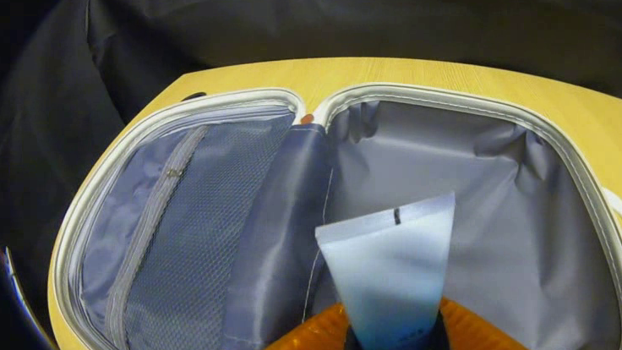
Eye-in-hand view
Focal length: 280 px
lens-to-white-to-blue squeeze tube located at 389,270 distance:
3.1 inches
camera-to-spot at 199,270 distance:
5.8 inches
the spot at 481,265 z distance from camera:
5.8 inches
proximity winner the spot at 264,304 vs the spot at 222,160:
The spot at 264,304
